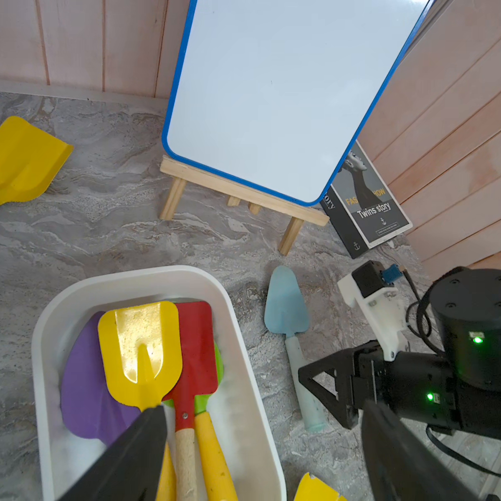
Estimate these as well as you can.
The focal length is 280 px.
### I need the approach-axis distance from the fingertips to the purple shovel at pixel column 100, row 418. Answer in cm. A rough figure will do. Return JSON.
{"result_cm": 10}

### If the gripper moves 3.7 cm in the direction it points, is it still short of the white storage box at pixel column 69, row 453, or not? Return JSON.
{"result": true}

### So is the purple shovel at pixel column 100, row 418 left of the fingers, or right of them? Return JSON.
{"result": "left"}

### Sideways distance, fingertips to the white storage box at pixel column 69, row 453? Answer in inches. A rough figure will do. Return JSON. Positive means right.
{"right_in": -6}

